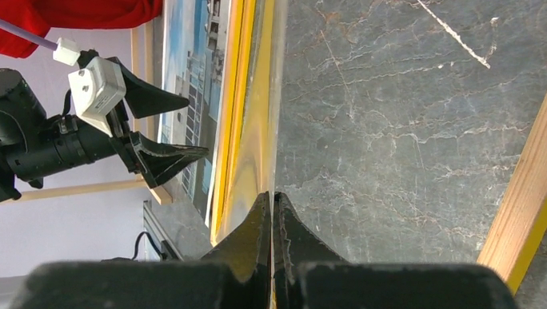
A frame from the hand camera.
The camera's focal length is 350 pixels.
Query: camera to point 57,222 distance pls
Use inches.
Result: 33.4 in
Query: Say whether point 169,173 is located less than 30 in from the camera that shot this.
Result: yes
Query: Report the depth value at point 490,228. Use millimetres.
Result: 169 mm
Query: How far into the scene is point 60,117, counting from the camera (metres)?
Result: 0.371 m
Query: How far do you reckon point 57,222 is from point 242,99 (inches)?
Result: 27.5 in
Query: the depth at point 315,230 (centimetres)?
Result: 31.2 cm
